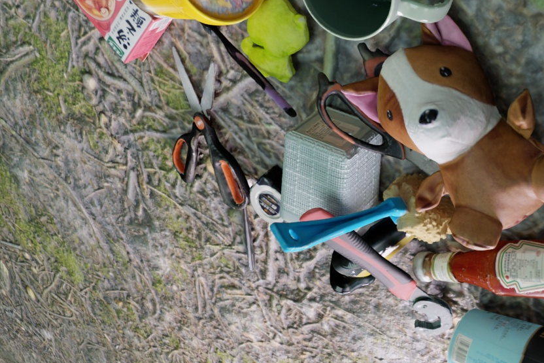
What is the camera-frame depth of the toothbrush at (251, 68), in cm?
65.4
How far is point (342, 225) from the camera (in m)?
0.53
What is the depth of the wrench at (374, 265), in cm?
66.1
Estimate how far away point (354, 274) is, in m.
0.68
